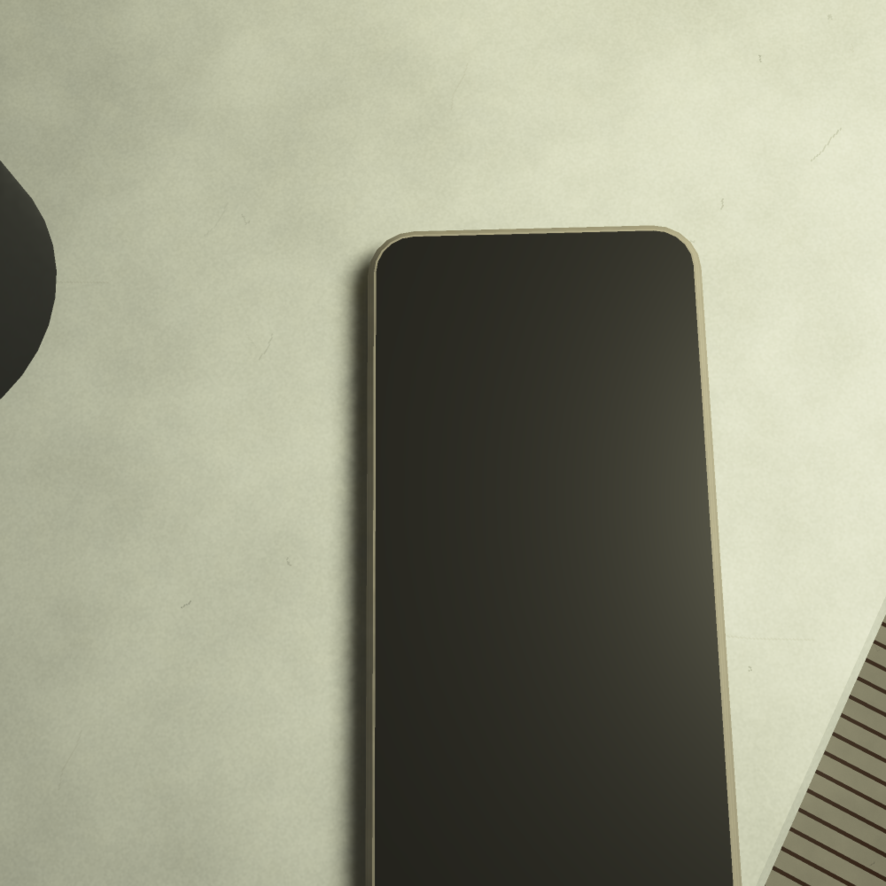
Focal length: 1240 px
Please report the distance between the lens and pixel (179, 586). Maybe 26.9cm.
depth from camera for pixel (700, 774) It's roughly 24.8cm from the lens.
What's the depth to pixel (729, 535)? 26.8cm, roughly.
